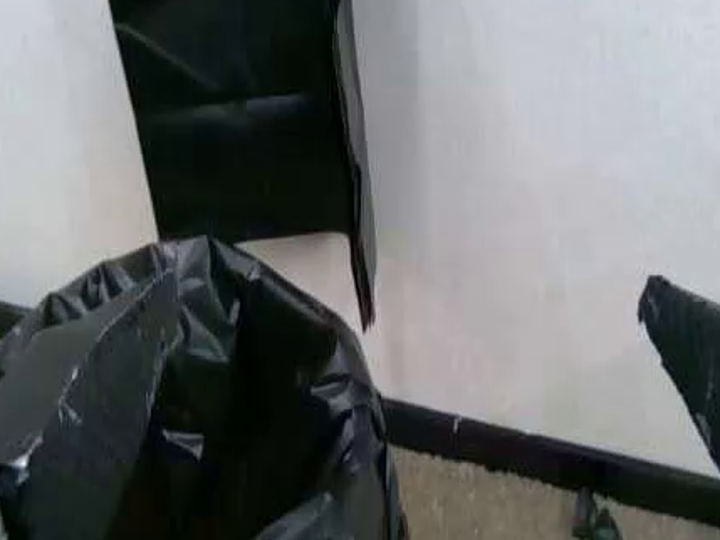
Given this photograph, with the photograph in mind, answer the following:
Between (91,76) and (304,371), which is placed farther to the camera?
(91,76)

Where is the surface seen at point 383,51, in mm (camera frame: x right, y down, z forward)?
(19, -142, 474)

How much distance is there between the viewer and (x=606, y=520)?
0.58 m

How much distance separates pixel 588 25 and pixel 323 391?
290mm

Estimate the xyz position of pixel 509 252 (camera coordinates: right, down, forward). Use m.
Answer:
(0.141, -0.013, 0.521)

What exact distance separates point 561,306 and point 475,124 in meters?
0.16

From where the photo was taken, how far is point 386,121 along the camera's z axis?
1.645 feet

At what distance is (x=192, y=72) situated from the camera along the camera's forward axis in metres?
0.47

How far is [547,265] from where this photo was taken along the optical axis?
51.7 centimetres

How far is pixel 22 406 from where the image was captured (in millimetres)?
76

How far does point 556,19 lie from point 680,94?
0.11m

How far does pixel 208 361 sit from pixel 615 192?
0.35 m

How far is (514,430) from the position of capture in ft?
2.01

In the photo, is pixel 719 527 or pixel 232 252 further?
pixel 719 527

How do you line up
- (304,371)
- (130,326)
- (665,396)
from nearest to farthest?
(130,326)
(304,371)
(665,396)

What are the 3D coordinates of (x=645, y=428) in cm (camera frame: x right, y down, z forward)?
(29.6, 12.4, 56.9)

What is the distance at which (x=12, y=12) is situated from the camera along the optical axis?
543mm

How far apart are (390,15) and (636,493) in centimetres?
46.3

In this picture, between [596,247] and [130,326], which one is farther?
[596,247]

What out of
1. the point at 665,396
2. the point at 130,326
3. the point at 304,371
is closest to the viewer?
the point at 130,326

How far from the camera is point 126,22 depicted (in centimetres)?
44.3

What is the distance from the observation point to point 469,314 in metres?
0.56

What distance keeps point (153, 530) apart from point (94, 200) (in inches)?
13.32
